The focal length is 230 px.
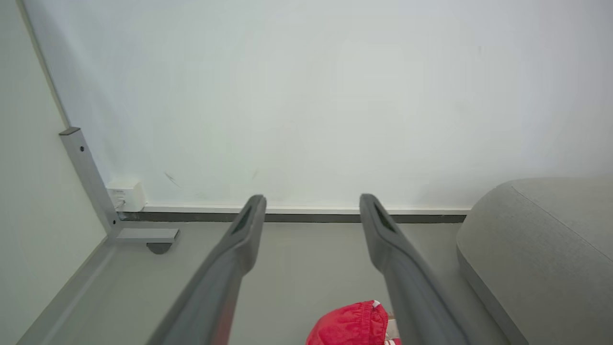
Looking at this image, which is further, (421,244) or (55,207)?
(421,244)

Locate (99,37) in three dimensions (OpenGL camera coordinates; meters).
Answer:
(-0.505, 0.349, -0.535)

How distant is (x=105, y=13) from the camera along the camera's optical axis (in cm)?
51.1

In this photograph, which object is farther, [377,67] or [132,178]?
[132,178]

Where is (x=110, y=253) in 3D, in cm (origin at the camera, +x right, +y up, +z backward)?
(-58.9, -21.7, -67.4)

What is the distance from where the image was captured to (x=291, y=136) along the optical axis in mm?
694

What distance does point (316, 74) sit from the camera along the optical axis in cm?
61.4

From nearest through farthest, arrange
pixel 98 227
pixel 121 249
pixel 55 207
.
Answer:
pixel 55 207 < pixel 98 227 < pixel 121 249

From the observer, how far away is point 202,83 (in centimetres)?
60.5

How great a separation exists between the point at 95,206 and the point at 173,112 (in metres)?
0.318

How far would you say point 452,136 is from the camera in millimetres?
723

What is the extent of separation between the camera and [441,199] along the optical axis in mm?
845

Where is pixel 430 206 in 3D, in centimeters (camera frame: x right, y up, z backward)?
(45.6, -9.4, -86.0)

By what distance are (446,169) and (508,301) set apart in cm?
42.3

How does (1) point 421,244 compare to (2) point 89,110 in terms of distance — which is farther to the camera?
(1) point 421,244

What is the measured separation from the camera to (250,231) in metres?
0.091

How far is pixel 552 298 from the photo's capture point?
40.0 cm

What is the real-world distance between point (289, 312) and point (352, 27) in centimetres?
71.8

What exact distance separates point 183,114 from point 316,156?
0.400m

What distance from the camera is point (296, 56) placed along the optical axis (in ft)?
1.932

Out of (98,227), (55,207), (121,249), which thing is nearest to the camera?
(55,207)

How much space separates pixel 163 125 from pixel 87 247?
368 millimetres

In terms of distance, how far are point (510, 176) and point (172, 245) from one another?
1.173 metres
